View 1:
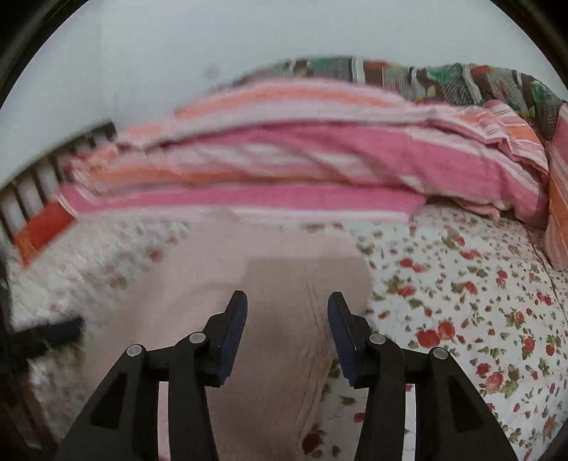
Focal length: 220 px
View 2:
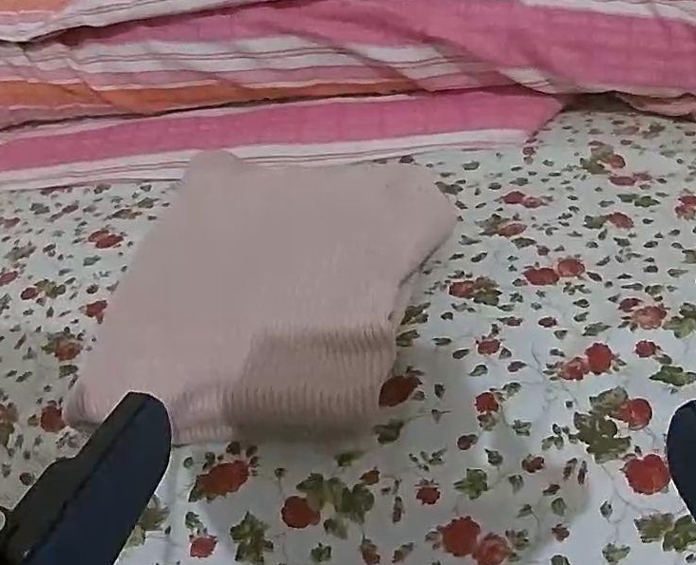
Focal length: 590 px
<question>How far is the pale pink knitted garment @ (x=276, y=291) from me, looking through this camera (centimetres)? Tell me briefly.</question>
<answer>About 35.4 cm from the camera.</answer>
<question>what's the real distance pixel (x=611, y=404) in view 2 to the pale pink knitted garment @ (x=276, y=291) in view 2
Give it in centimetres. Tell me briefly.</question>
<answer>About 20.2 cm apart.</answer>
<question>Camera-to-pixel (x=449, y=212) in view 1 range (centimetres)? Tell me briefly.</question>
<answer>30.7 cm, roughly.</answer>
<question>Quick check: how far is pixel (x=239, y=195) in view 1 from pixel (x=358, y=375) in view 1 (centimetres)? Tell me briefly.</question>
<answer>~37.3 cm</answer>
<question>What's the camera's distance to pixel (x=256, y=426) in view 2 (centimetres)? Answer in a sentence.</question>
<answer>It's 31.3 cm away.</answer>
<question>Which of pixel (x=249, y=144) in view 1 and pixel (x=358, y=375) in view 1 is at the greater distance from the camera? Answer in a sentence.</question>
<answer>Pixel (x=249, y=144) in view 1 is the farther one.</answer>
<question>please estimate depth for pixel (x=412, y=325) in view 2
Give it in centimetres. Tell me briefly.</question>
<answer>Roughly 35.5 cm from the viewpoint.</answer>
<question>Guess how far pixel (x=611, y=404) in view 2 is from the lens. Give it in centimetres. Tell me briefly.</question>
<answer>Maybe 28.0 cm.</answer>
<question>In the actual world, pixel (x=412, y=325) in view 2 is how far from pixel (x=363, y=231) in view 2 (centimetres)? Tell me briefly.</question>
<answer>Approximately 7.3 cm.</answer>
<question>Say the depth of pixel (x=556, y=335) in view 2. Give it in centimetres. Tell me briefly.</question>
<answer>Somewhere near 32.5 cm.</answer>
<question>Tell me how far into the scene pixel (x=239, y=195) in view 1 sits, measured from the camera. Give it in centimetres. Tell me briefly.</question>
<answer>Around 39.4 cm.</answer>
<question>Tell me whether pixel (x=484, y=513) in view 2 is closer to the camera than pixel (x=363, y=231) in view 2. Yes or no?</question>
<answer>yes</answer>
